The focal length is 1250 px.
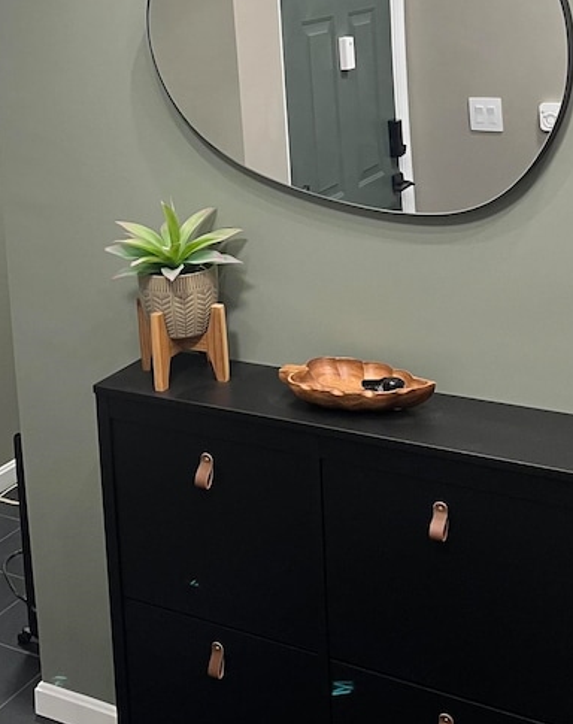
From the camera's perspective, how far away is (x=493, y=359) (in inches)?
84.8

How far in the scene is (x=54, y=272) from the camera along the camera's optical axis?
2.67 meters

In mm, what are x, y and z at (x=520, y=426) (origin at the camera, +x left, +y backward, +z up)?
(-386, -2057, -106)

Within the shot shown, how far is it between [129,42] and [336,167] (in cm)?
51

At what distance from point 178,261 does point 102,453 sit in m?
0.40

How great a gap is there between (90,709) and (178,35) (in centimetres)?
155

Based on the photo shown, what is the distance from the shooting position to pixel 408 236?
218 centimetres

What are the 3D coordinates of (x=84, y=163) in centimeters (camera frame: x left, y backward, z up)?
(41, -255, 41)

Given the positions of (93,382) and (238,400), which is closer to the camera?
(238,400)

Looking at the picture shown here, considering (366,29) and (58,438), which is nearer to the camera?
(366,29)

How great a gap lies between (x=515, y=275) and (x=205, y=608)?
0.85 meters

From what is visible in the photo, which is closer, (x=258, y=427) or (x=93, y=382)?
(x=258, y=427)

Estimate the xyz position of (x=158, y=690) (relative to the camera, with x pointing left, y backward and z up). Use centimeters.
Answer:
(25, -247, -64)

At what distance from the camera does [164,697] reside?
2467mm

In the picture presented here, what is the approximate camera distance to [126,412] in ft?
7.69

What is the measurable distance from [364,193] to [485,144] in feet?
0.83

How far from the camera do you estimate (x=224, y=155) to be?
7.65 ft

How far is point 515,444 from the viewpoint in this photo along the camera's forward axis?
1.98 metres

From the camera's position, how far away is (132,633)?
8.13 feet

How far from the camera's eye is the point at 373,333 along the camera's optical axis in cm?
227

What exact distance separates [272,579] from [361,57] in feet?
3.06
